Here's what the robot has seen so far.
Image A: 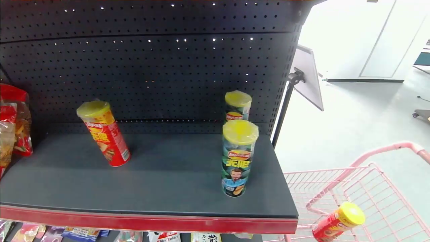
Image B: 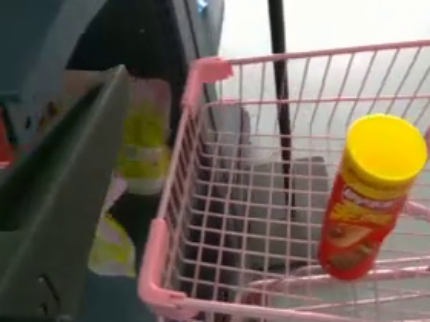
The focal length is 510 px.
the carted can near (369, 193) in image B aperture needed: 6.1 cm
